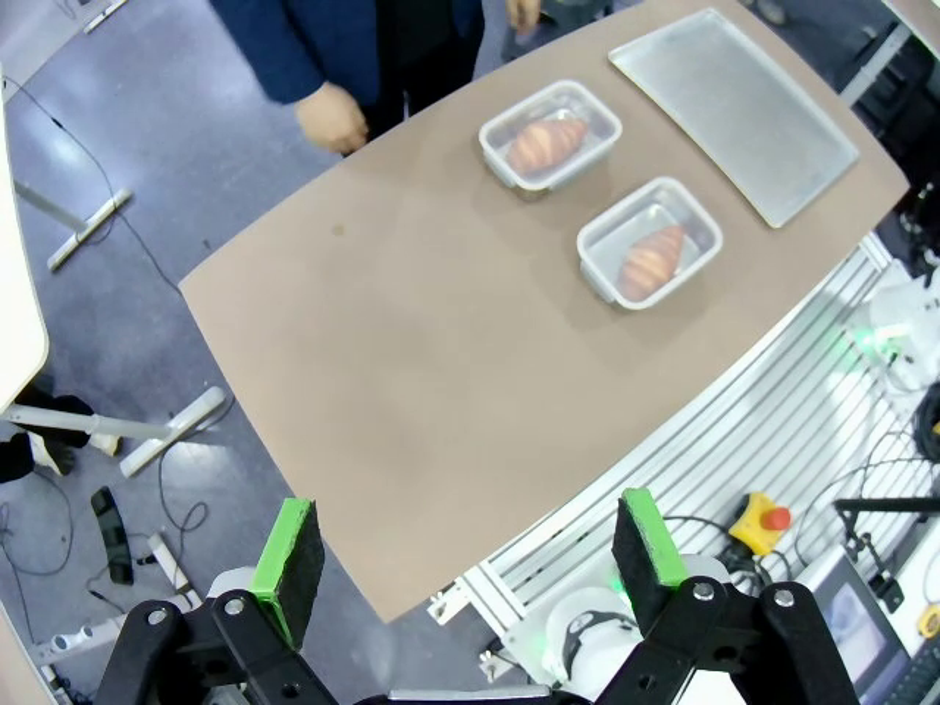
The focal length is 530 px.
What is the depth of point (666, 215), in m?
0.732
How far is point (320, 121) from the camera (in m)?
0.729
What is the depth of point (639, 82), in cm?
78.1
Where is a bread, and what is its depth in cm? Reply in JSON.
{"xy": [651, 263], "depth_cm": 68.3}
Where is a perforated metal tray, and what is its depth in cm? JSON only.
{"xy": [742, 109], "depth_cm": 77.2}
